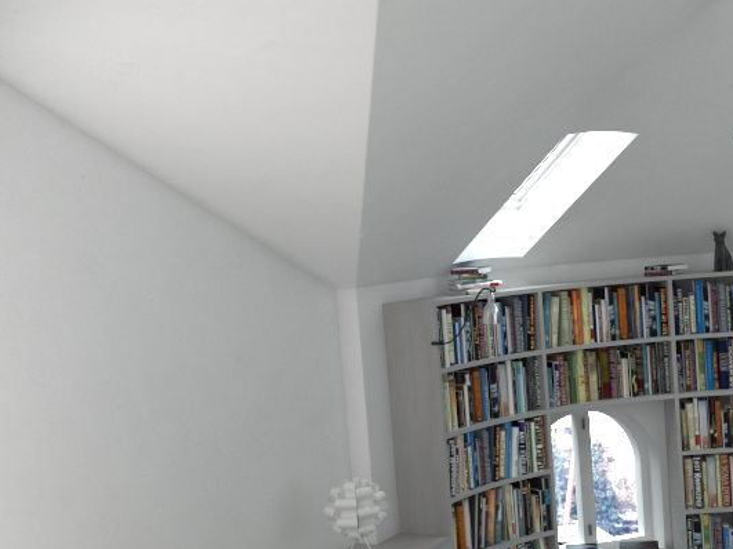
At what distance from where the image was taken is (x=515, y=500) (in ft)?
24.7

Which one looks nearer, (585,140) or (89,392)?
(89,392)

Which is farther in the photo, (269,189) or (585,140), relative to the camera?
(585,140)

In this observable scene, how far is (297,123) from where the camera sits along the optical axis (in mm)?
4952

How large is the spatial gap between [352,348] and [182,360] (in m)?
1.40

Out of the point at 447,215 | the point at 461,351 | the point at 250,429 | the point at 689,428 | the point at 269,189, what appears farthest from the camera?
the point at 689,428

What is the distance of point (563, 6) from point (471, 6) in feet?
2.20

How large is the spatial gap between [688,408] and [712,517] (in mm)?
749

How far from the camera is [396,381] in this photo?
281 inches

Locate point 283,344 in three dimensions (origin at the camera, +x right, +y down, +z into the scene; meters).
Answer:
(-0.44, 0.37, 6.49)

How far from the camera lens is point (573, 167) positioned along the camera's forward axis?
736cm

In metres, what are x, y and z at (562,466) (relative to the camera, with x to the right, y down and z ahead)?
(4.21, 4.14, 25.93)

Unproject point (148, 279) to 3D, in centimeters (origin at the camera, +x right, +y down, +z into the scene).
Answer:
(-98, 2, 561)

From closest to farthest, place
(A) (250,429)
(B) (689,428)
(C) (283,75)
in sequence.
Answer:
(C) (283,75) → (A) (250,429) → (B) (689,428)

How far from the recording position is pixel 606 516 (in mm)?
26516

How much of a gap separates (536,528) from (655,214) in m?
2.13

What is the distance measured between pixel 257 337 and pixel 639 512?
11.6 metres

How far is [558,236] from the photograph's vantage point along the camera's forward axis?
303 inches

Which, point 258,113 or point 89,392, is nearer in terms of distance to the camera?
point 258,113

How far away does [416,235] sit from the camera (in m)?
6.66

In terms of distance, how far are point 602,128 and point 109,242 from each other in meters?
2.83

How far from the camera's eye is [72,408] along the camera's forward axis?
5.16 meters

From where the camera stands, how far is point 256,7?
4.14 metres
